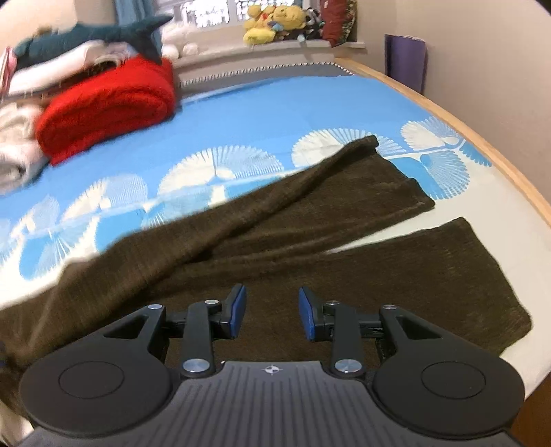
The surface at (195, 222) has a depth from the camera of 41 centimeters.
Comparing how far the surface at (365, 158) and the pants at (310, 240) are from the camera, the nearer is the pants at (310, 240).
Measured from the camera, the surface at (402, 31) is 91 centimeters away.
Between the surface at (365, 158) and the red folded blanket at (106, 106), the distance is 82 centimeters.
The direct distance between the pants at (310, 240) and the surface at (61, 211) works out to 66 centimeters.
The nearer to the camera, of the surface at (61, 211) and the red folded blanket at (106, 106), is the surface at (61, 211).
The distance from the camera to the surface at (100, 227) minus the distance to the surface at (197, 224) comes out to 6 centimeters.
